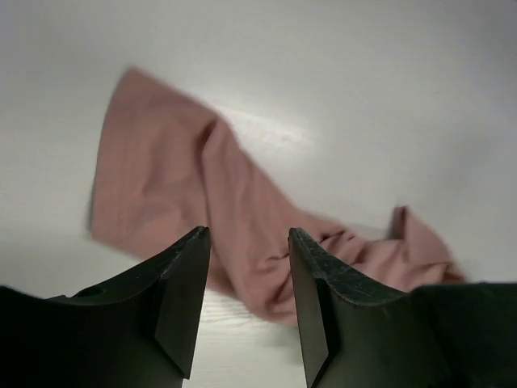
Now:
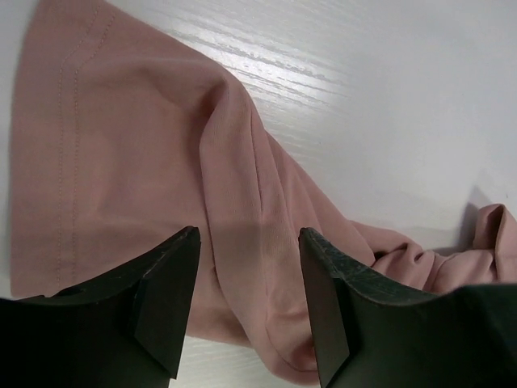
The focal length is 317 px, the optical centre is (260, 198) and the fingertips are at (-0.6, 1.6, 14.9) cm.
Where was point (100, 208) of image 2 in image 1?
[143, 188]
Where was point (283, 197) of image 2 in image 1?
[251, 188]
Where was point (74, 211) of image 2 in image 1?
[129, 190]
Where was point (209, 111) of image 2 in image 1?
[208, 135]
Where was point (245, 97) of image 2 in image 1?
[228, 128]
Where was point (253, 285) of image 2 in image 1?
[234, 246]
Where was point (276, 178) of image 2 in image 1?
[246, 175]
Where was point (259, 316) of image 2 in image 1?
[238, 269]
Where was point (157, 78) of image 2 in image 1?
[178, 116]
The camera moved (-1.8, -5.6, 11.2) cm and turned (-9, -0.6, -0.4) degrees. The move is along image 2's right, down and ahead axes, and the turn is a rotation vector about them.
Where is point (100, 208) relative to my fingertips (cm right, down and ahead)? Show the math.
Match in image 1: (143, 188)
Lens distortion: small
Corrected for the turn = (143, 188) rotated by (9, 0.6, 0.4) degrees = (145, 137)
Parallax in y = 137 - 208 = -71 px
Pixels from centre = 137 - 198 = -61 px
Depth = (focal length × move down - pixels from centre × move ahead) / parallax = (317 × (-5.6) - (-61) × 11.2) / (-71) = (-1775.2 - (-683.2)) / (-71) = -1092 / (-71) = 15.4 cm
Right of the camera = (x - centre x) × depth / focal length = (100 - 260) × 15.4 / 317 = -7.8 cm
Down from the camera = (y - centre y) × depth / focal length = (208 - 198) × 15.4 / 317 = 0.5 cm
Offset = (right, down, depth) - fingertips = (-7.8, 0.5, 15.4) - (-0.6, 1.6, 14.9) = (-7.2, -1.1, 0.5) cm
Between the fingers? no
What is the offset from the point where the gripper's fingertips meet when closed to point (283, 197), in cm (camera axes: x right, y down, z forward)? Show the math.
Match in image 1: (251, 188)
Lens distortion: small
Corrected for the turn = (251, 188) rotated by (9, 0.6, 0.4) degrees = (254, 137)
Parallax in y = 137 - 197 = -60 px
Pixels from centre = 137 - 198 = -61 px
Depth = (focal length × move down - pixels from centre × move ahead) / parallax = (317 × (-5.6) - (-61) × 11.2) / (-60) = (-1775.2 - (-683.2)) / (-60) = -1092 / (-60) = 18.2 cm
Right of the camera = (x - centre x) × depth / focal length = (283 - 260) × 18.2 / 317 = 1.3 cm
Down from the camera = (y - centre y) × depth / focal length = (197 - 198) × 18.2 / 317 = -0.1 cm
Offset = (right, down, depth) - fingertips = (1.3, -0.1, 18.2) - (-0.6, 1.6, 14.9) = (1.9, -1.7, 3.3) cm
Between the fingers? no
